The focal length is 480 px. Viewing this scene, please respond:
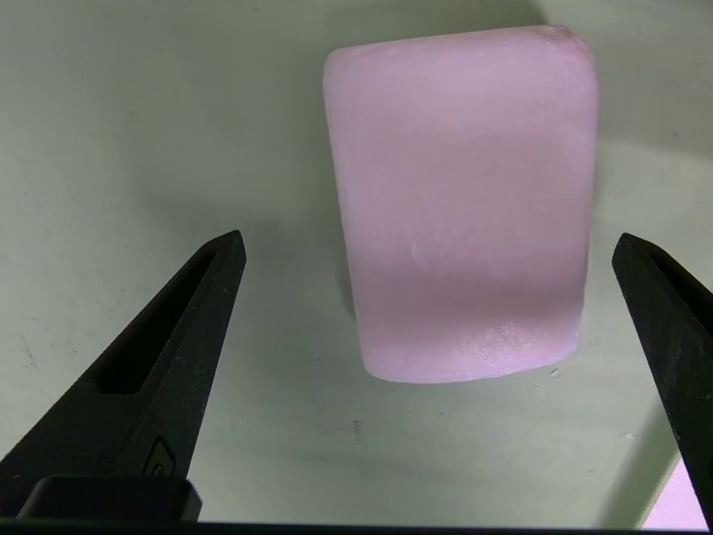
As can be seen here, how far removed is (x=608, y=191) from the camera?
0.438 feet

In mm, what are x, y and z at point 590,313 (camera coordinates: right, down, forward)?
(75, 15, 149)

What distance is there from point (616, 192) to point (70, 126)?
0.500 feet

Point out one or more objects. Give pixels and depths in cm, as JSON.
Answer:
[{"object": "white block", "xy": [459, 200], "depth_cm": 10.8}]

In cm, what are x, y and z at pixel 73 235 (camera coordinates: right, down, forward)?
(-8.3, -1.0, 14.7)

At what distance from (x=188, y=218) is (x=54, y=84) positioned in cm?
4.7

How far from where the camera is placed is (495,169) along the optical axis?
104 mm

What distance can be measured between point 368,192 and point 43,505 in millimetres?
79

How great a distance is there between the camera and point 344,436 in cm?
17.2

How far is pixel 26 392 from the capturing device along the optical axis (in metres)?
0.17

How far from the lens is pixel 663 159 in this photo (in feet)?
0.42

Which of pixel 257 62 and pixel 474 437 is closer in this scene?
pixel 257 62

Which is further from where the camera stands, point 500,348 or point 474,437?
point 474,437

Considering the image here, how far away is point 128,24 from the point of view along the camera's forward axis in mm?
124

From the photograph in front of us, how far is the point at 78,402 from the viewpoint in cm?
7.3

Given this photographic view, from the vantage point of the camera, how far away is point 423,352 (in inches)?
5.00

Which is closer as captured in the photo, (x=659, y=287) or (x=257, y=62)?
(x=659, y=287)

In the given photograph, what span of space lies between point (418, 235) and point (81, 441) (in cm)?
7.6
